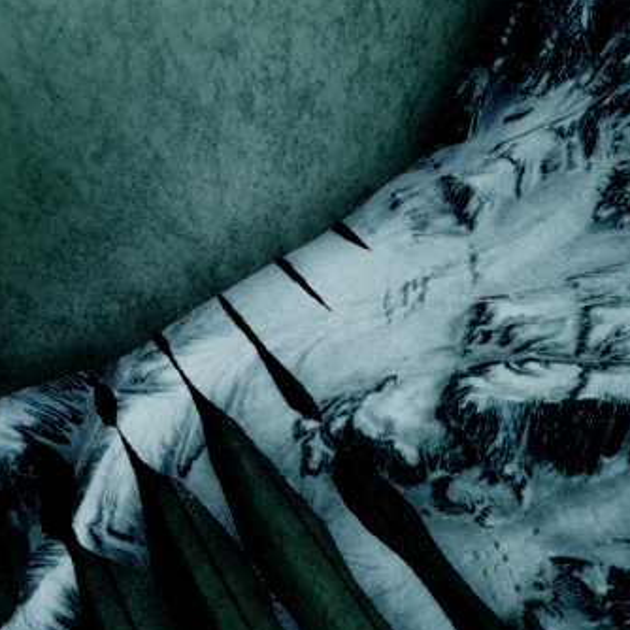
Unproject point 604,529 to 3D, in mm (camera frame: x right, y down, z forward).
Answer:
(542, 402, 1062)

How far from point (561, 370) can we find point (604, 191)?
1.73 feet

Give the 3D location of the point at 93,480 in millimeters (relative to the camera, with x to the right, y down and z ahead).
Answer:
(-548, 417, 1490)

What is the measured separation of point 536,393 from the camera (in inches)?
46.1

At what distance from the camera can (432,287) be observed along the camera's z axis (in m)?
1.56

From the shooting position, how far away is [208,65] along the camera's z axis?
4.72 ft

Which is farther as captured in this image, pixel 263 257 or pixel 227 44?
pixel 263 257

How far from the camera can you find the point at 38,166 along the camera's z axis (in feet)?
4.47

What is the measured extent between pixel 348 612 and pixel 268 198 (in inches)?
43.0

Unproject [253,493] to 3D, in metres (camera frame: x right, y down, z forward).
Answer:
(-0.14, 0.42, 1.36)

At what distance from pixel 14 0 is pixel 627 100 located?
1342 mm

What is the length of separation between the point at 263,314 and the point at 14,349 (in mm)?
641

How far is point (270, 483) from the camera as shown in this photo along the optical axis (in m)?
1.39

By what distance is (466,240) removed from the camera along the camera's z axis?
5.28ft

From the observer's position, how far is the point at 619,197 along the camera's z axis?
1.42 meters

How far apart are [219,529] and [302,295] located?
682 millimetres

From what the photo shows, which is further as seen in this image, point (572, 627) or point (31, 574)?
point (31, 574)

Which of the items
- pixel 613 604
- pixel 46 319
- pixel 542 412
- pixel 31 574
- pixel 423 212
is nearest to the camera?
pixel 613 604

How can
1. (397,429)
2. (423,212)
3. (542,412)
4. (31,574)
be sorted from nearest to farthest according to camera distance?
(542,412), (397,429), (31,574), (423,212)

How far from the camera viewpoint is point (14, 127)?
1.30 m

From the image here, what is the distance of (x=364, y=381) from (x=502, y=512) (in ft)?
1.52

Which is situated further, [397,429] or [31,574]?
[31,574]

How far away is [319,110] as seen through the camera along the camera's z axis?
166cm
